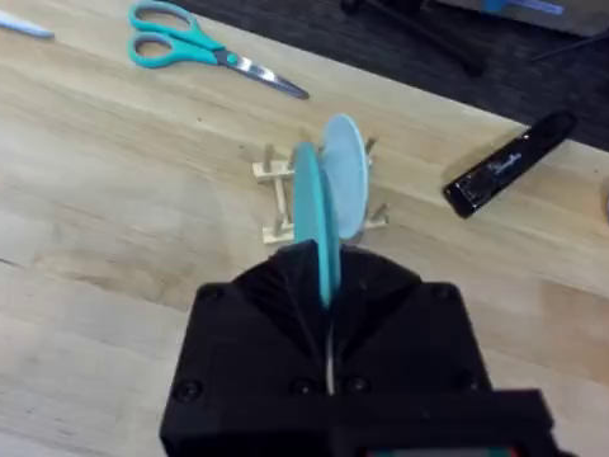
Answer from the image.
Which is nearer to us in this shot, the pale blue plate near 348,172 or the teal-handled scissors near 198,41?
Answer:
The pale blue plate.
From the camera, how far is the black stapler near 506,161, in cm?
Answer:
Approx. 46.4 cm.
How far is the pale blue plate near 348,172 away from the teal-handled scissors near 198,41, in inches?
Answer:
Approx. 9.4 in.
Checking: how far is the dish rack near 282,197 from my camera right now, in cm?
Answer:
Approx. 47.4 cm.
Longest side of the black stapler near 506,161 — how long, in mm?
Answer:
Approx. 180 mm.
